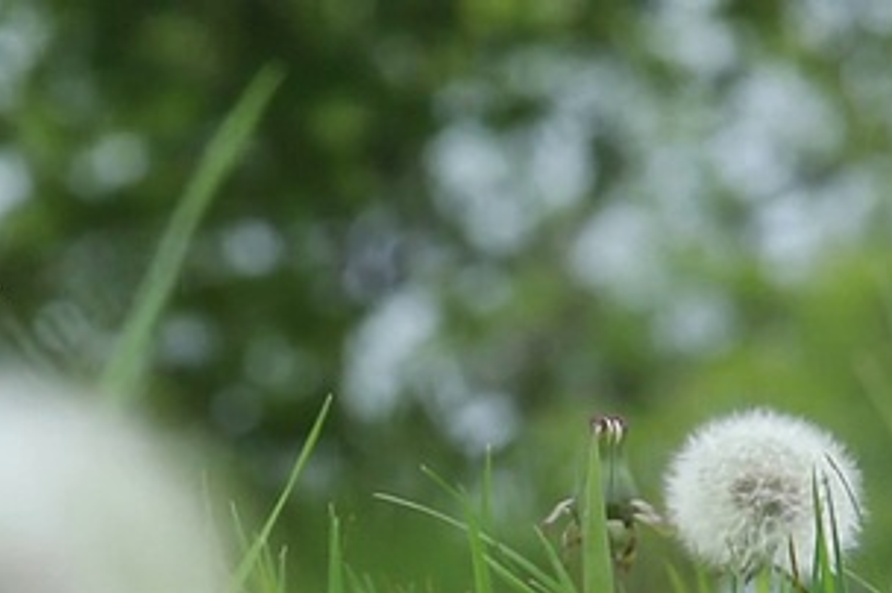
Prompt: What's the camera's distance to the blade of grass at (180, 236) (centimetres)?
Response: 41.3 centimetres

